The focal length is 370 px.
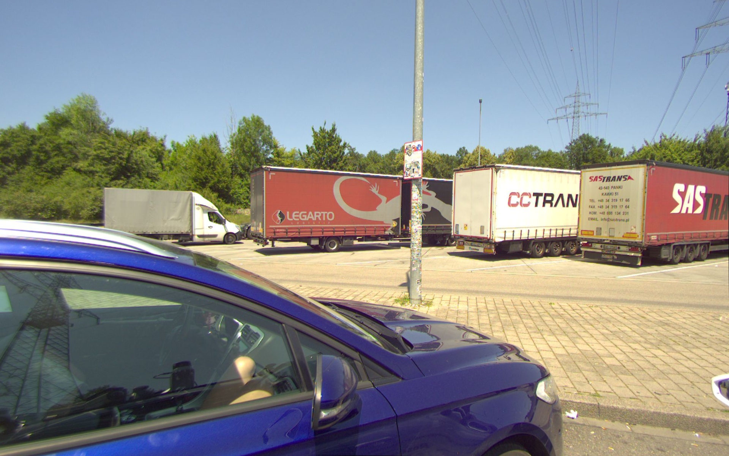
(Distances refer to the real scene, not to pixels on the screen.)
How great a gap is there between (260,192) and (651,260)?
17.3 m

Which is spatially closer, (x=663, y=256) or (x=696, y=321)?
(x=696, y=321)

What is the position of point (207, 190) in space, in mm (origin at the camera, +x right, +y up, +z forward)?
(-14103, 3438, 32892)

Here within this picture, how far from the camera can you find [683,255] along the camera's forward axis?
1641 centimetres

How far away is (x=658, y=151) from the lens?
3650 cm

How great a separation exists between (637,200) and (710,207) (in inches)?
262

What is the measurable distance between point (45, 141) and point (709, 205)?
56.1 m

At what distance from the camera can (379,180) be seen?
805 inches

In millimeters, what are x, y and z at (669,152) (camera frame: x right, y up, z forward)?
(29298, 7292, 36265)

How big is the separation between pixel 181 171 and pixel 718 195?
1630 inches

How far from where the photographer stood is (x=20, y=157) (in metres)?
37.9

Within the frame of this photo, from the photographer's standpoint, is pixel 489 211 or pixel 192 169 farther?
pixel 192 169

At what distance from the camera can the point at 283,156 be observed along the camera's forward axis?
43160mm

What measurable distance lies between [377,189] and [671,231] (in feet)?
43.3

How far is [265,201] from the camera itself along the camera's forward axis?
17345mm

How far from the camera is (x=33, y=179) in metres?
35.7

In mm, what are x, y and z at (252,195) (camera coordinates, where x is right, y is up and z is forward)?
(-5723, 1688, 18632)

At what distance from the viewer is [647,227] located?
14638 mm

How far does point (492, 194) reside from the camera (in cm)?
1588

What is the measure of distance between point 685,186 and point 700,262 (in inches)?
123

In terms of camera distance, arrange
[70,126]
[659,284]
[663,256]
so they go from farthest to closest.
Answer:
[70,126]
[663,256]
[659,284]

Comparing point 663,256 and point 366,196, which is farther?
point 366,196

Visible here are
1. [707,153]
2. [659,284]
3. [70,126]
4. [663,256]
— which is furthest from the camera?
[70,126]
